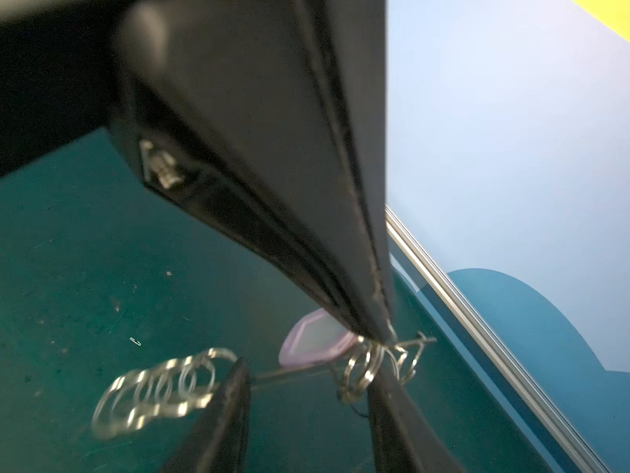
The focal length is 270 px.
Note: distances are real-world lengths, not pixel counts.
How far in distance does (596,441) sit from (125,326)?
0.742 m

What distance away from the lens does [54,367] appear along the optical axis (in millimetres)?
222

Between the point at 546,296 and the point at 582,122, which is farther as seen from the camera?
the point at 546,296

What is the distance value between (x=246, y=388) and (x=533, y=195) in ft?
1.841

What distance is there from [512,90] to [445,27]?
0.546 feet

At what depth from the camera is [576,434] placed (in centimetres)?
48.3

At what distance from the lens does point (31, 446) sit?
0.196 m

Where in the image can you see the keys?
(369, 371)

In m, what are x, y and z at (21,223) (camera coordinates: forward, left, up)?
(0.258, 0.303, 0.013)

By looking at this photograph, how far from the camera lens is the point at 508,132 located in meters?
0.468

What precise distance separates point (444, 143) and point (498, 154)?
0.307ft

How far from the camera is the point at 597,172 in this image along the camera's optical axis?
0.420 metres

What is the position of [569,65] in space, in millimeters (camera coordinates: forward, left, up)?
(406, -390, 246)

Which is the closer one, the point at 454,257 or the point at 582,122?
the point at 582,122

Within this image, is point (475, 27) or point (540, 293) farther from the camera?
point (540, 293)

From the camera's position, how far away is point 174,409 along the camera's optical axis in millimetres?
255

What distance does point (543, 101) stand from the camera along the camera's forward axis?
433 millimetres

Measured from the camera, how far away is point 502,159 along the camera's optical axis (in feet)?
1.586
